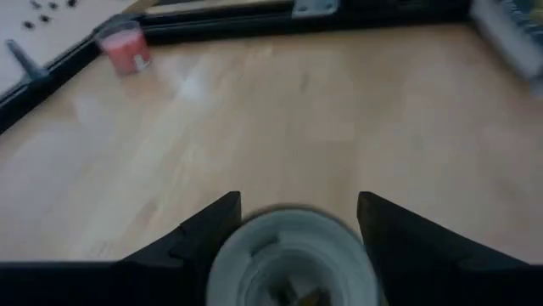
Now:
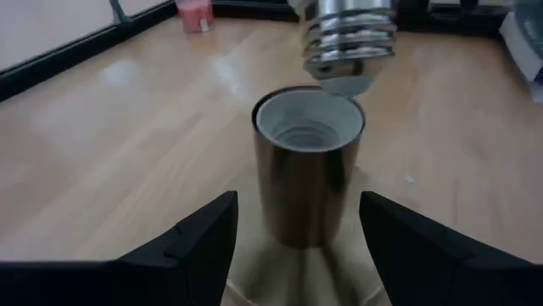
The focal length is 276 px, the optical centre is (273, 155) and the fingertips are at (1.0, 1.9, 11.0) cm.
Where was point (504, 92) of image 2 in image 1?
[499, 92]
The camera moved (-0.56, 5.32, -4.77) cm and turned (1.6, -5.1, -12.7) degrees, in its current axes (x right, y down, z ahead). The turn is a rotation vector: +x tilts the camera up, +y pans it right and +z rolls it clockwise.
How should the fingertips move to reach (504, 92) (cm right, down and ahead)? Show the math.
Match in image 1: (499, 92)
Lens distortion: small
Corrected for the turn = (499, 92) rotated by (-1.6, 5.1, 12.7) degrees = (551, 153)
Disparity in y = 153 - 92 = 61 px
Pixels from centre = 153 - 155 = -2 px
Depth = (focal length * move down - pixels from centre * move ahead) / disparity = (276 * 5.32 - (-2) * (-4.77)) / 61 = (1468.32 - 9.54) / 61 = 1458.78 / 61 = 23.9 cm
Right of the camera ≈ 20.3 cm
Down from the camera ≈ -5.6 cm
Offset = (right, down, depth) - fingertips = (20.3, -5.6, 23.9) - (1.0, 1.9, 11.0) = (19.3, -7.5, 12.9) cm
Between the fingers? no
